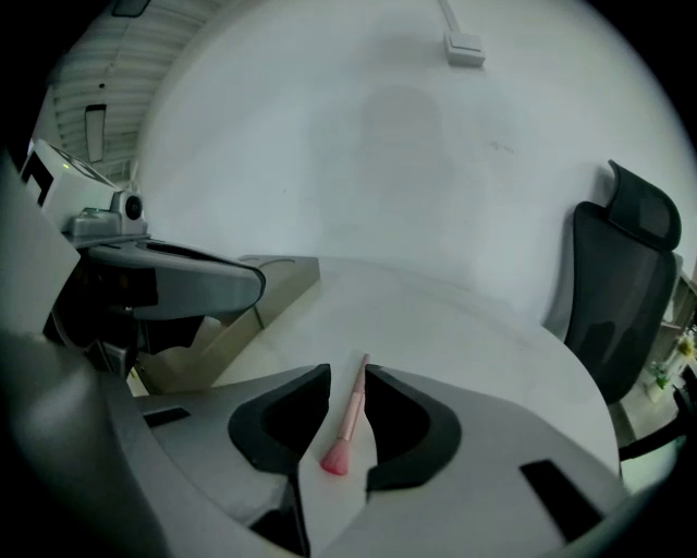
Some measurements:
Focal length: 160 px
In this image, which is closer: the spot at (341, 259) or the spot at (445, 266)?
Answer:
The spot at (445, 266).
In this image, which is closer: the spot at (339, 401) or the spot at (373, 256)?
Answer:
The spot at (339, 401).
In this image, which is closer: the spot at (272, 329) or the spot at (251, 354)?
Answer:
The spot at (251, 354).
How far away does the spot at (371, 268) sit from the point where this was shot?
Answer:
0.417 m.
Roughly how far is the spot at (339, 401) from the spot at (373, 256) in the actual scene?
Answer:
0.369 m.
